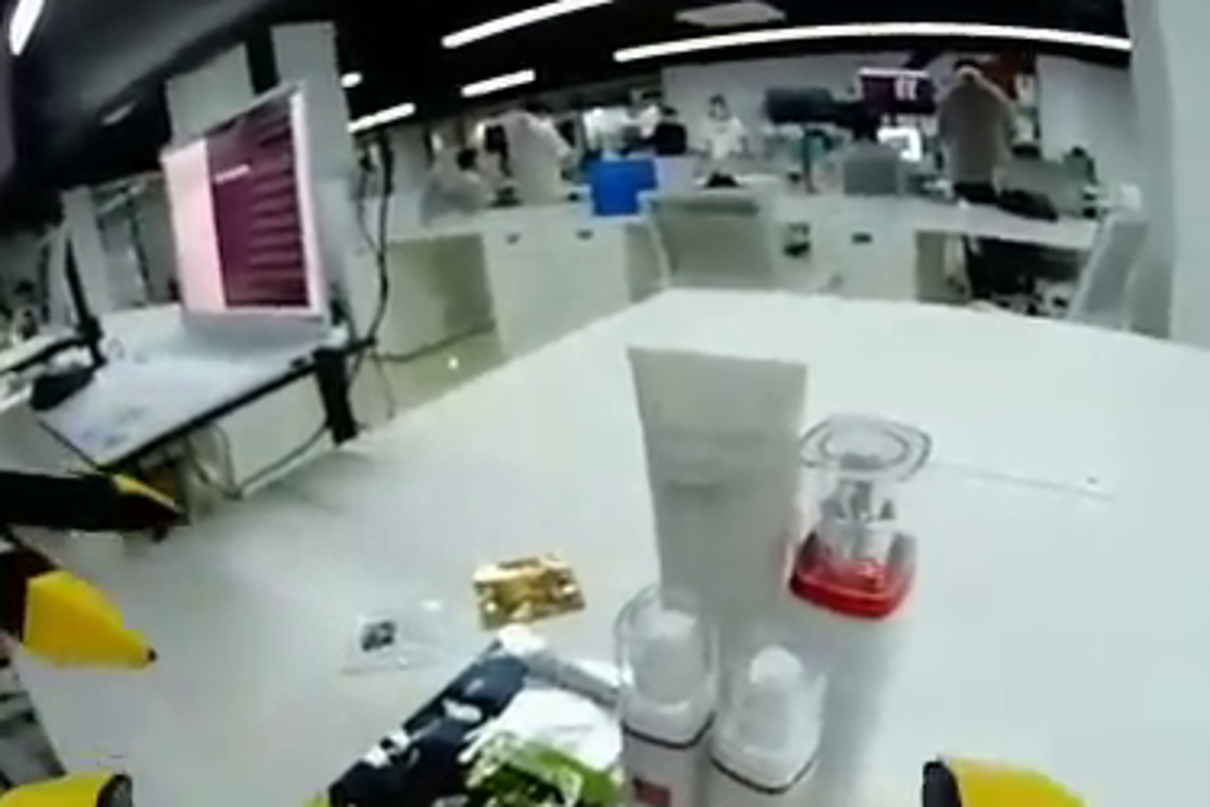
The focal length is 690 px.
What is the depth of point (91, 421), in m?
0.546
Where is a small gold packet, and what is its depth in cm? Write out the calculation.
Location: (524, 589)
Edge pixels: (480, 598), (575, 582)
Span in the image = sqrt((575 - 480)^2 + (598 - 582)^2) = 96 px
Physical span ≈ 6.3 cm
Distance = focal length * physical span / span in the image = 690 * 6.3 / 96 = 45.3 cm
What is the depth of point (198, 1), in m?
0.452
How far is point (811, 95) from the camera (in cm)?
434.1
